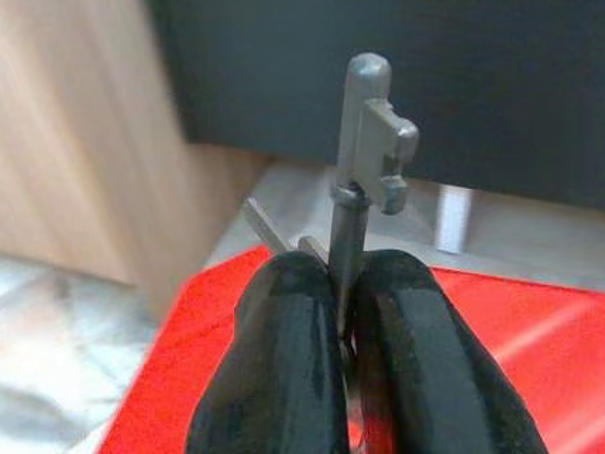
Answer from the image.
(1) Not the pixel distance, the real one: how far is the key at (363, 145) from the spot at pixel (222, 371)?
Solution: The Euclidean distance from the key at (363, 145) to the spot at pixel (222, 371) measures 1.4 inches.
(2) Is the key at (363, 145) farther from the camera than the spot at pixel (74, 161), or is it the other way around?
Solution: Of the pair the key at (363, 145) and the spot at pixel (74, 161), the one farther out is the spot at pixel (74, 161).
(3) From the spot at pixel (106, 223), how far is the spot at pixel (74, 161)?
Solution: The real-world distance between the spot at pixel (106, 223) and the spot at pixel (74, 161) is approximately 3.6 inches.
